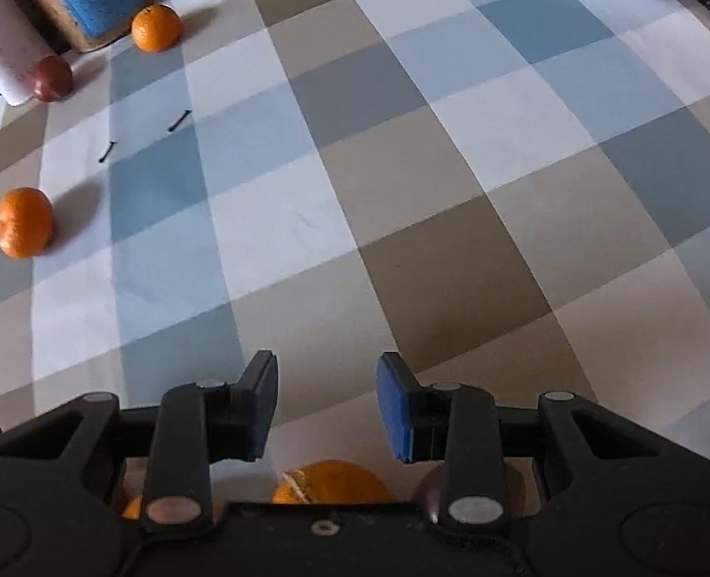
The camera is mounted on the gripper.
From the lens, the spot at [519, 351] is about 19.4cm away.
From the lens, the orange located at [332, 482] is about 15.9cm away.
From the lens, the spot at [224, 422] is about 9.5cm away.
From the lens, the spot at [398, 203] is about 23.4cm away.
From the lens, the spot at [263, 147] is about 26.7cm away.
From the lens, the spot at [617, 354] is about 18.3cm away.
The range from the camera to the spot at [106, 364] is 23.3cm.
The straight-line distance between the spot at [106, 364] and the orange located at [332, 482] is 13.9cm.
